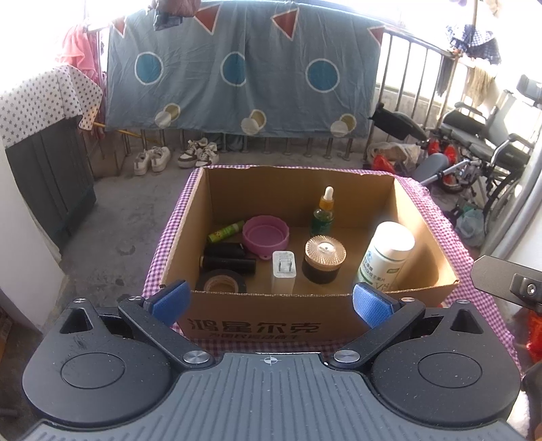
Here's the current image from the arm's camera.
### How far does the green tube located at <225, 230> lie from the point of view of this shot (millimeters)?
Around 373 mm

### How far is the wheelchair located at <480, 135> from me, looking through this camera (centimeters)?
Around 113.9 cm

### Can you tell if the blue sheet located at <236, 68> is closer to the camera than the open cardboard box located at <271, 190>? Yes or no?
No

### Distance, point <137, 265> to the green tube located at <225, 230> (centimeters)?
Around 68.3 cm

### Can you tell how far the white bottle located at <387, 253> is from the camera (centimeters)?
Around 25.2 cm

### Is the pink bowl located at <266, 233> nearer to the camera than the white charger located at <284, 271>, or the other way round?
The white charger

